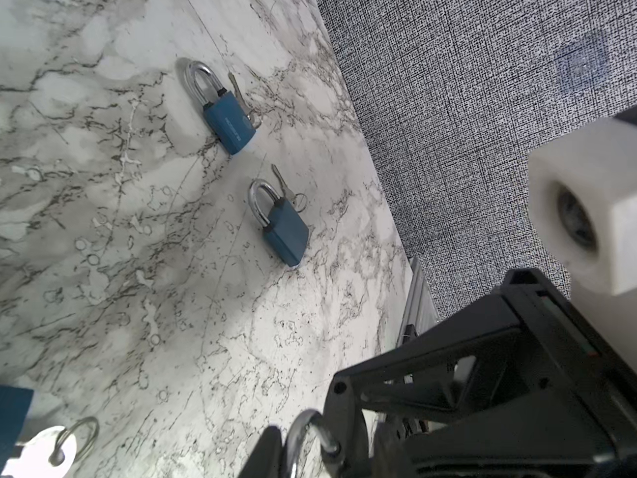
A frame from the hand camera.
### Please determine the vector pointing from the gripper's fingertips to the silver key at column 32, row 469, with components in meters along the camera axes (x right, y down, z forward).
(-0.107, 0.022, 0.026)

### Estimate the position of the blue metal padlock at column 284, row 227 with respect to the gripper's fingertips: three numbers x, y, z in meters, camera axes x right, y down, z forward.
(-0.034, -0.072, 0.180)

